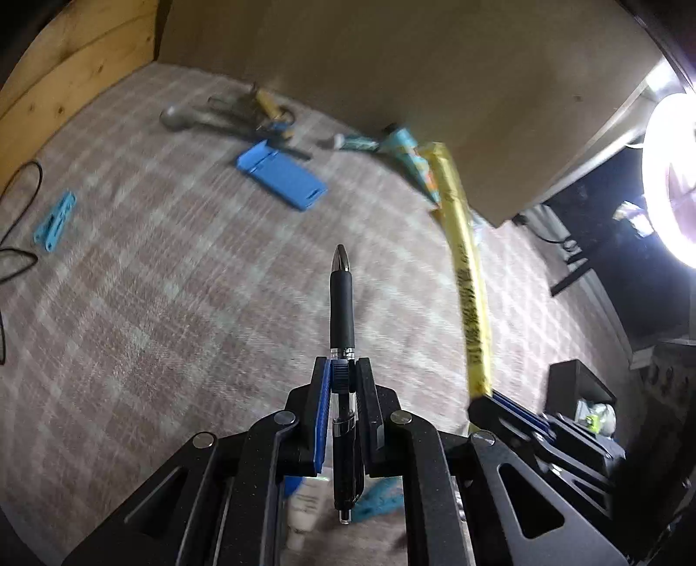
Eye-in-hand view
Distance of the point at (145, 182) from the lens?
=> ~0.154 metres.
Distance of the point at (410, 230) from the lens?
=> ~0.229 metres.
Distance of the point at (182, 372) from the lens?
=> ~0.133 metres.
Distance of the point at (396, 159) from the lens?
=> ~0.256 metres.
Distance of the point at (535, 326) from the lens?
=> ~0.267 metres.
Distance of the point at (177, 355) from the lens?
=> ~0.135 metres.
